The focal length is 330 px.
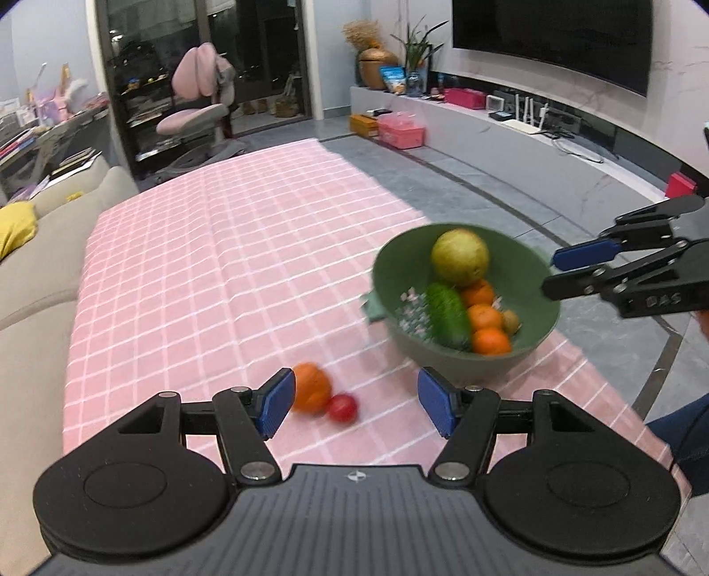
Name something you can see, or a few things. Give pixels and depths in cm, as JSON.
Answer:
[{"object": "small brown fruit", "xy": [511, 320], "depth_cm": 33.8}, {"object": "green bowl", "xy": [399, 266], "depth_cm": 37.4}, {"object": "red tomato", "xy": [342, 408], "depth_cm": 27.9}, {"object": "cucumber", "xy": [448, 317], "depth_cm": 28.3}, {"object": "pink checked tablecloth", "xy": [231, 248], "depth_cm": 50.5}, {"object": "yellow-green round fruit", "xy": [461, 258], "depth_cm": 33.4}]

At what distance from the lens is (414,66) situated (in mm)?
1887

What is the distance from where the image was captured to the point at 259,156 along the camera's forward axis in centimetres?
83.4

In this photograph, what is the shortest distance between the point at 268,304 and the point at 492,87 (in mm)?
1963

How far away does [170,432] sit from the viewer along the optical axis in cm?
6.9

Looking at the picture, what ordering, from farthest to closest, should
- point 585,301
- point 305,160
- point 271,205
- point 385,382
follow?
1. point 585,301
2. point 305,160
3. point 271,205
4. point 385,382

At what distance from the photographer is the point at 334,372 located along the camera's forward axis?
1.086ft

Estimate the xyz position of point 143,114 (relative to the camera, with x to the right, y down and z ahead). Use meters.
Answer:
(-1.626, -1.382, 1.855)

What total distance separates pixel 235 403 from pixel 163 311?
1.298ft

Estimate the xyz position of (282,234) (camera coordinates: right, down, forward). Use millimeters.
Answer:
(-122, -102, 528)

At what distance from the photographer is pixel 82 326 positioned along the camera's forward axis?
0.395m

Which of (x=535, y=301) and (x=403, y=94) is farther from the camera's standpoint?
(x=403, y=94)

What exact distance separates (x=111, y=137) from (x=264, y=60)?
2.042m

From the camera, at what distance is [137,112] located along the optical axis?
1.853m

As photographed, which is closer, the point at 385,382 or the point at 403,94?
the point at 385,382

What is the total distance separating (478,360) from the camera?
239 mm

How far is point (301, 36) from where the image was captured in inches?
87.01

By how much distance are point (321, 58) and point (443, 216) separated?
2085 millimetres
